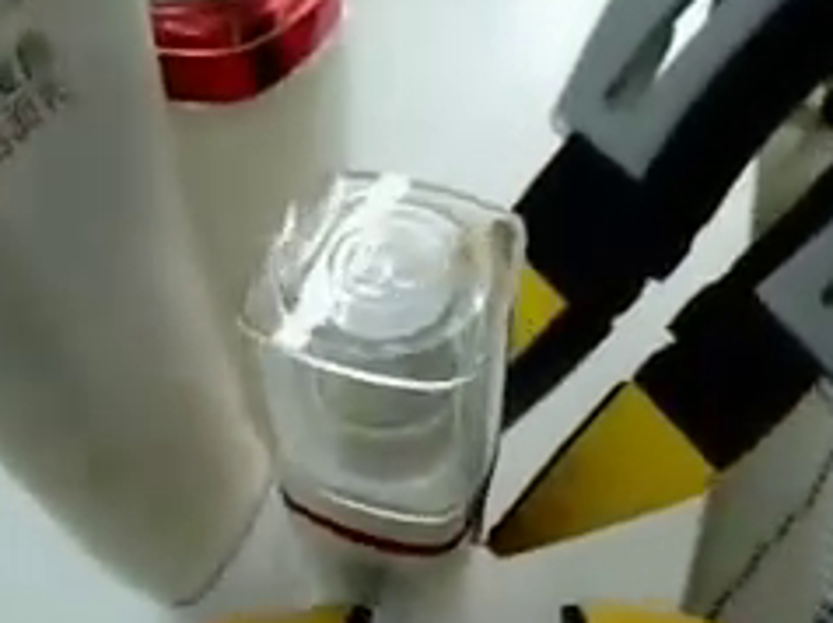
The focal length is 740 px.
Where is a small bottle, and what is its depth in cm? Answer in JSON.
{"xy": [379, 306], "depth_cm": 8.1}
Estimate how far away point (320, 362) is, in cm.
8.0
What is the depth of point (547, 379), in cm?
12.8
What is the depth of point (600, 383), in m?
0.212
